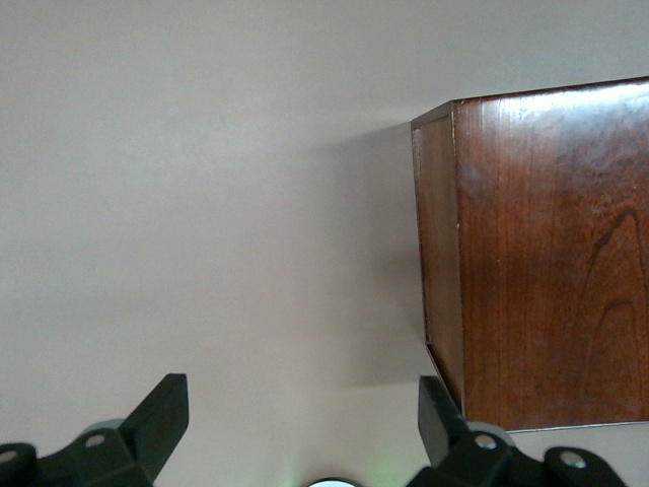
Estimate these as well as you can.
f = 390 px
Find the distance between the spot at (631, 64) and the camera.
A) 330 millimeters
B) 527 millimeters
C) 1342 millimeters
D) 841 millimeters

B)

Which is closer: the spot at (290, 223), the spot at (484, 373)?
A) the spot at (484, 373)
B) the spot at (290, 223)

A)

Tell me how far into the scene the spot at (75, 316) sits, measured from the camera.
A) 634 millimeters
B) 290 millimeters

A)

